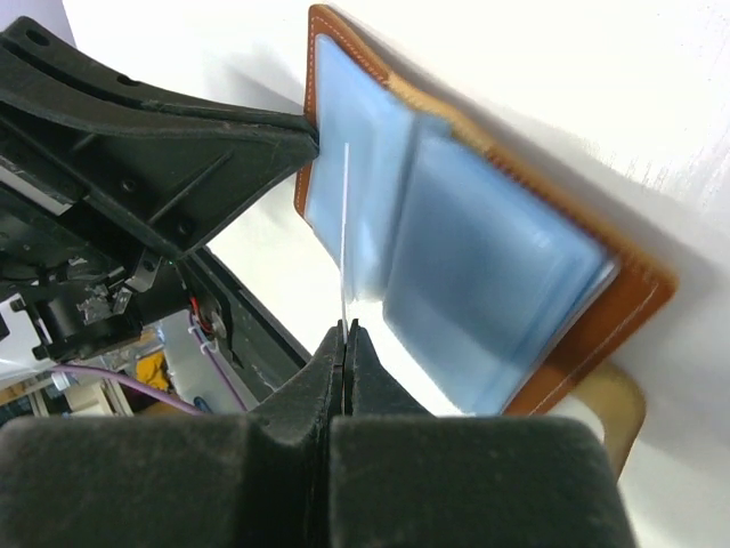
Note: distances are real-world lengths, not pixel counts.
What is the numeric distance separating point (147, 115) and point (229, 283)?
25.5cm

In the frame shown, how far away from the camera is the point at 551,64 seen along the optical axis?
0.371 ft

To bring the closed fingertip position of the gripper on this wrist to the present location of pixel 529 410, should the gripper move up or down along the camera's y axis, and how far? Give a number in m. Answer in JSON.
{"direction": "down", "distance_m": 0.027}

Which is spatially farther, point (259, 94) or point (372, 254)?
point (259, 94)

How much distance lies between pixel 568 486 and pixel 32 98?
194 millimetres

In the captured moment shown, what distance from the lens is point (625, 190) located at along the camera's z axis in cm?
11.1

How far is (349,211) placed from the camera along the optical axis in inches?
7.38

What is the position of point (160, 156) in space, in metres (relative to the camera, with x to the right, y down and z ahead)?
(-0.085, -0.049, 0.181)

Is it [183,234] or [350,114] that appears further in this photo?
[183,234]

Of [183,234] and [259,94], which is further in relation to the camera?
[259,94]

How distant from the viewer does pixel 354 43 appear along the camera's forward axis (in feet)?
0.510

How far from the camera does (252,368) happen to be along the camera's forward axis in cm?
43.1

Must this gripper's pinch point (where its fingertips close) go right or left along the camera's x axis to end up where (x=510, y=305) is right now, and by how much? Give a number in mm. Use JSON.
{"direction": "right", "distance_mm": 49}

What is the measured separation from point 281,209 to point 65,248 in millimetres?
111

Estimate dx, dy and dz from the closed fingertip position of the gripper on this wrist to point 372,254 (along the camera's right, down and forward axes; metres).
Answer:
(0.008, -0.029, 0.033)

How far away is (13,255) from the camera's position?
0.199 metres

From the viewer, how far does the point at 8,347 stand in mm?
377

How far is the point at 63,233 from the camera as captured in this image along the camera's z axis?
18.0cm

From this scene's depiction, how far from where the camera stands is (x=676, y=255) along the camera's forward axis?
0.107m

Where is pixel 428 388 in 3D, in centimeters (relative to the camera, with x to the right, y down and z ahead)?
(2.9, 5.4, 21.6)

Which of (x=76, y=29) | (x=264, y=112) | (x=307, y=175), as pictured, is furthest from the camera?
(x=76, y=29)

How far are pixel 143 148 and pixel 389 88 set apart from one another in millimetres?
102

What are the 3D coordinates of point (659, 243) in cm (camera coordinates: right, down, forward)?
(7.2, -0.8, 10.9)

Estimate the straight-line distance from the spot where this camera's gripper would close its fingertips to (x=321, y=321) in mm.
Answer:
132

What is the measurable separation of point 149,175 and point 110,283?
0.054 meters

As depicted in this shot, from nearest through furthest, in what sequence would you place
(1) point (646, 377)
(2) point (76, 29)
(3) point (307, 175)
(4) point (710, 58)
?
(4) point (710, 58), (1) point (646, 377), (3) point (307, 175), (2) point (76, 29)

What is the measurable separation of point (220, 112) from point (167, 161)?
30mm
